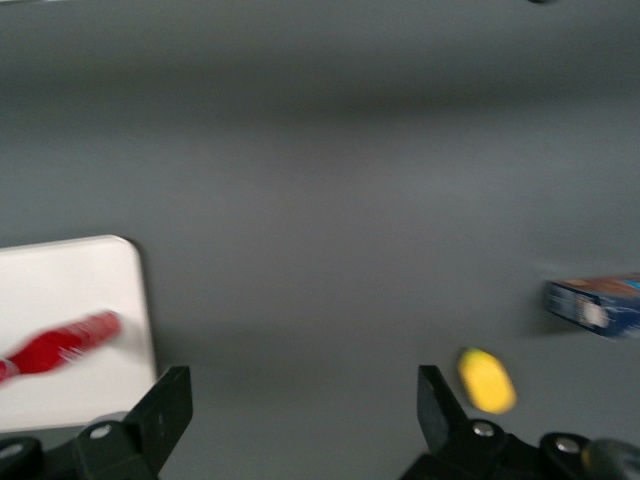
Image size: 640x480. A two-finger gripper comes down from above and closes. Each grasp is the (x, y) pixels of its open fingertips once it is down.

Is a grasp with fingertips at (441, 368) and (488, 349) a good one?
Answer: No

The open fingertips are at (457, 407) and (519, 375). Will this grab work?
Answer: Yes

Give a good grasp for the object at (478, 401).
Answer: [[459, 388], [507, 371]]

